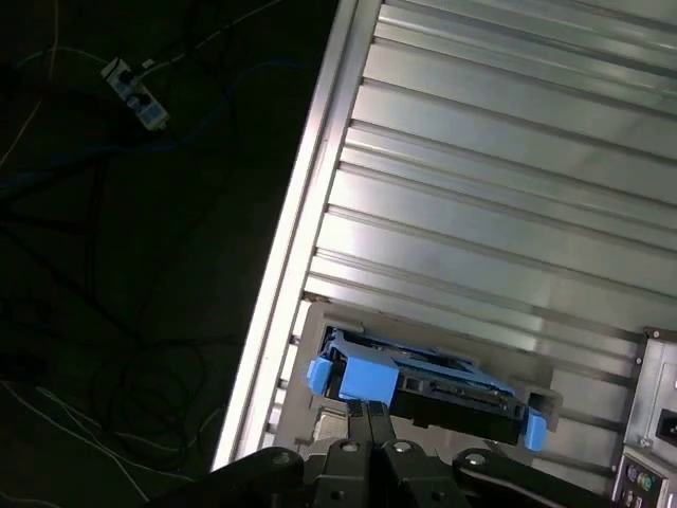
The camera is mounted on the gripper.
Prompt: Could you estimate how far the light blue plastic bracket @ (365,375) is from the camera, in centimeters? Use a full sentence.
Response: As far as I can tell, the light blue plastic bracket @ (365,375) is 20.7 centimetres from the camera.

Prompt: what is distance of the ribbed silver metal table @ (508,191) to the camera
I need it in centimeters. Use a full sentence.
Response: Seen from the camera, the ribbed silver metal table @ (508,191) lies at a depth of 37.0 centimetres.

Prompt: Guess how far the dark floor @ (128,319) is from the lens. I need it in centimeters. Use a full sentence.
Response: Relative to the camera, the dark floor @ (128,319) sits at a depth of 119.1 centimetres.

